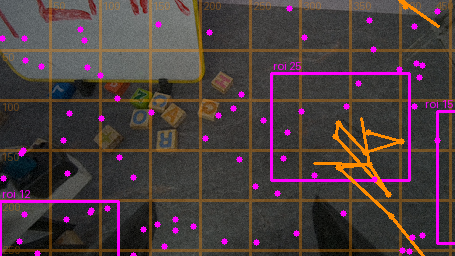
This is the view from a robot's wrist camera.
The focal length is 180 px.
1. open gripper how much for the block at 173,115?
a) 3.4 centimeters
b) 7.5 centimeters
a
